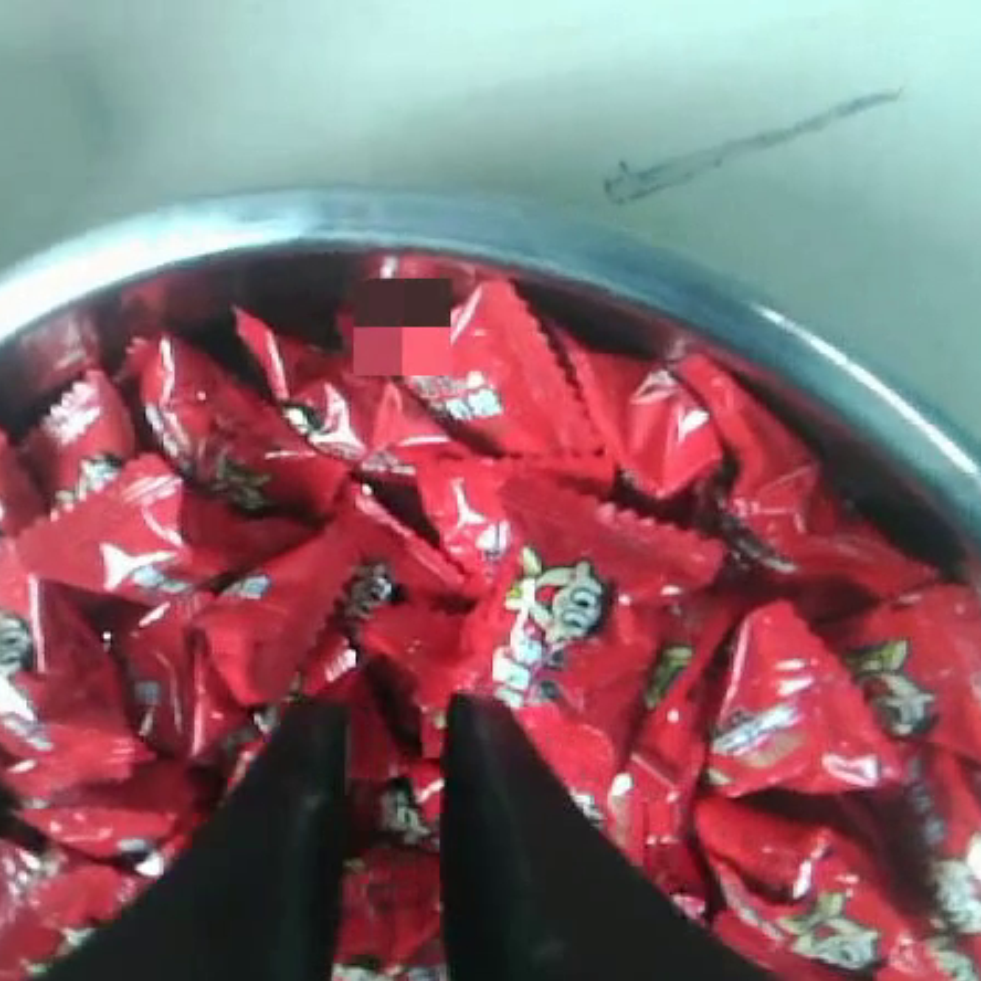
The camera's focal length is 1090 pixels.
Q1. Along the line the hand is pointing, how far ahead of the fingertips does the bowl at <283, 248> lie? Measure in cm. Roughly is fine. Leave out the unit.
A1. 5

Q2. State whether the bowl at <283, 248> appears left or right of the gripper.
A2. left

